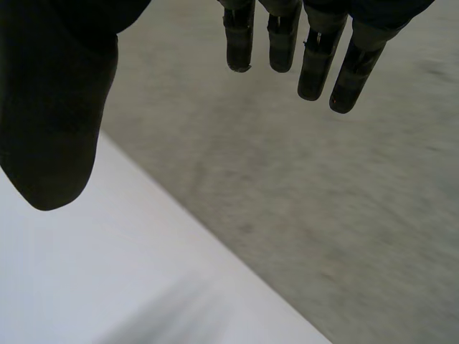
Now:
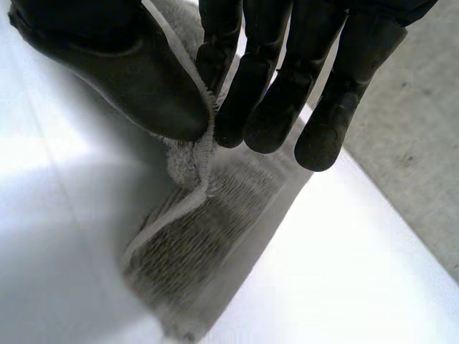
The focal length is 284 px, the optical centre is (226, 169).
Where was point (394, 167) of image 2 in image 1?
[240, 234]
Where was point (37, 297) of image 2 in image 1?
out of view
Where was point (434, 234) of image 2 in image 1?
[277, 280]
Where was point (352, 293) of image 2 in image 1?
out of view
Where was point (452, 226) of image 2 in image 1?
[286, 270]
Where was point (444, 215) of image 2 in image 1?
[279, 264]
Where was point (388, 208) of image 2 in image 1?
[241, 268]
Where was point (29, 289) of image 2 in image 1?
out of view
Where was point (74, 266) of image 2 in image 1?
out of view
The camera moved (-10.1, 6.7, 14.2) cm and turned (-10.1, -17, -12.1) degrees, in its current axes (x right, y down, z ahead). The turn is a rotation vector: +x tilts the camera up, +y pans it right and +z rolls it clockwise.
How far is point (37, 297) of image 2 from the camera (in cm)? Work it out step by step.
In image 1: out of view, so can't triangulate
Depth ≈ 18.8 cm
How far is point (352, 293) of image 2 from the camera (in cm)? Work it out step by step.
In image 1: out of view, so can't triangulate
Depth ≈ 33.5 cm
